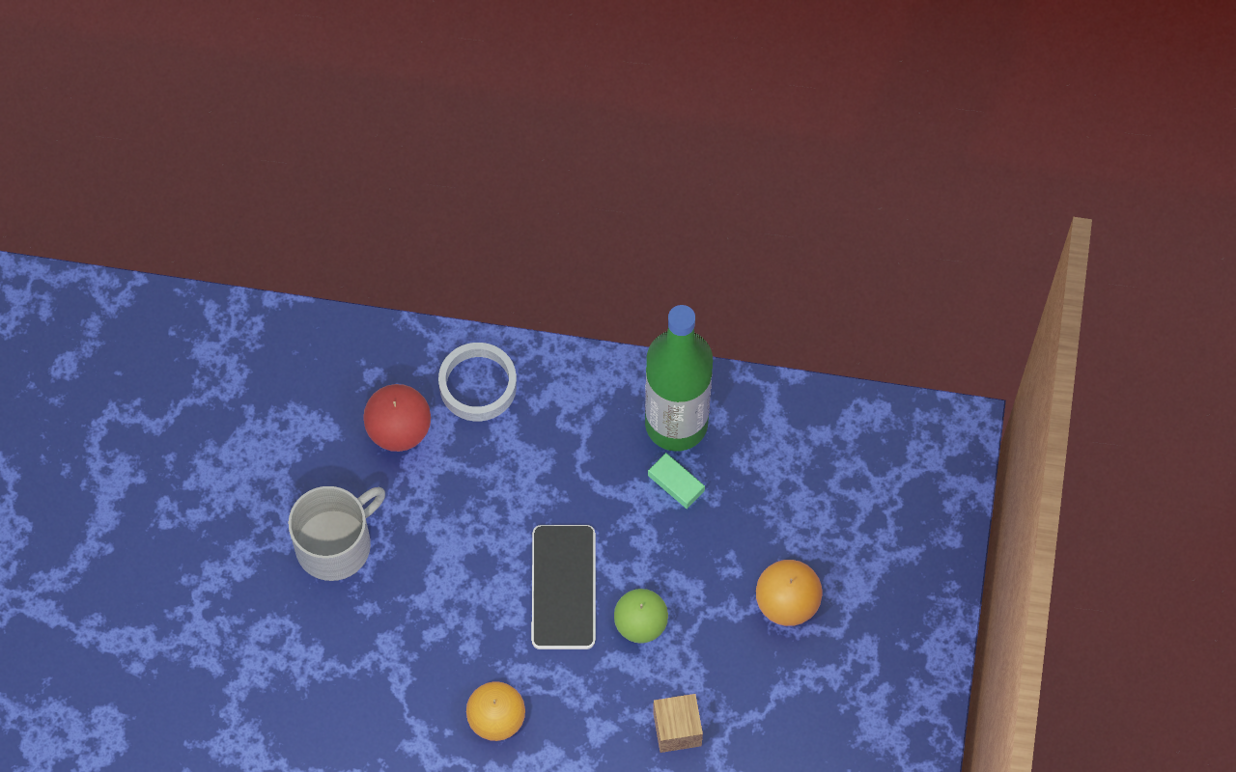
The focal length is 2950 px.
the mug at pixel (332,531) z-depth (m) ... 3.48
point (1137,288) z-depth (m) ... 4.46
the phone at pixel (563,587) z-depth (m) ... 3.45
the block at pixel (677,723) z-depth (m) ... 3.34
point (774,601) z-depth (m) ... 3.38
